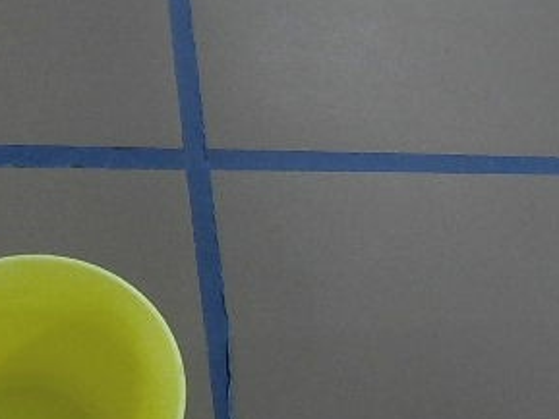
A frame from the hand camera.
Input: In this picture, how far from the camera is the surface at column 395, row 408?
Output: 14.1in
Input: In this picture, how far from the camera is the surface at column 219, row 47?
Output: 16.2in
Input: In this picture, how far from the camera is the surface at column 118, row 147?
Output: 14.8in
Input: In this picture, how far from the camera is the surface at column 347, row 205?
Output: 15.5in
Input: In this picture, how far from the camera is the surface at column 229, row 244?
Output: 14.5in
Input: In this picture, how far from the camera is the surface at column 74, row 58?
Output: 15.2in
